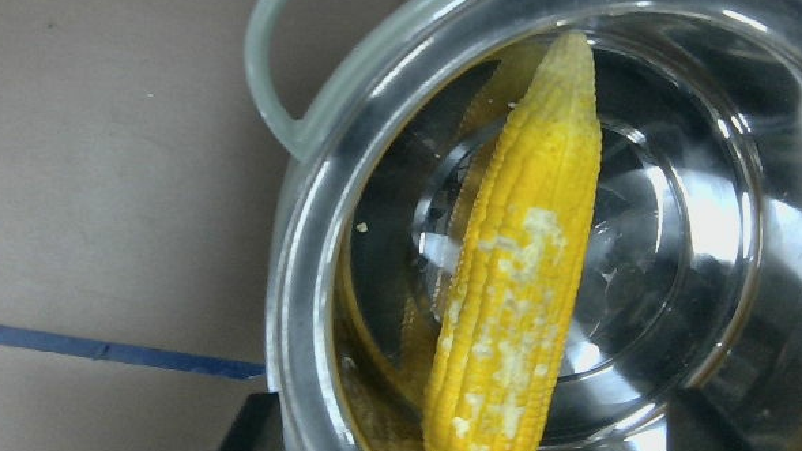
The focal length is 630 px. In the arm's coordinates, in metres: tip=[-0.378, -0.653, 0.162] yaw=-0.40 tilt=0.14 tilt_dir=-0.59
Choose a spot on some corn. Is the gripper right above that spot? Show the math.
Corn: pixel (512, 296)
Spot straight below the gripper: (411, 269)
Error right in the picture ≈ 0.031 m
Error up in the picture ≈ 0.003 m
Picture right, in the arm's axes = (cos(yaw), sin(yaw)) = (cos(-0.40), sin(-0.40)) = (0.921, -0.389)
Picture up, in the arm's axes = (-sin(yaw), cos(yaw)) = (0.389, 0.921)
Move = error right · picture right + error up · picture up = 0.031 · (0.921, -0.389) + 0.003 · (0.389, 0.921) = (0.030, -0.009) m
New position = tip + move = (-0.378, -0.653) + (0.030, -0.009) = (-0.348, -0.662) m
Length of the move = √(0.030² + (-0.009)²) = 0.031 m
Lined up (within 0.02 m)? 0.031 ≥ 0.02, so no
